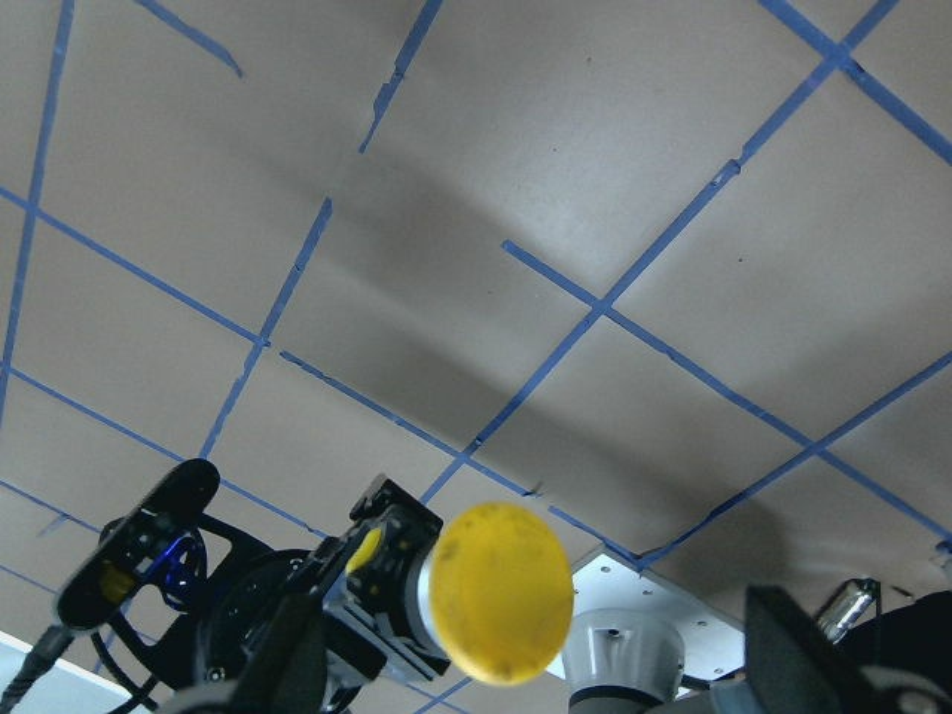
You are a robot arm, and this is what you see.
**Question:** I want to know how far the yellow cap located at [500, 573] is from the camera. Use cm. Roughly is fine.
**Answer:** 18cm.

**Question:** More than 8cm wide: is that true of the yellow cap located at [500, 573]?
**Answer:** No.

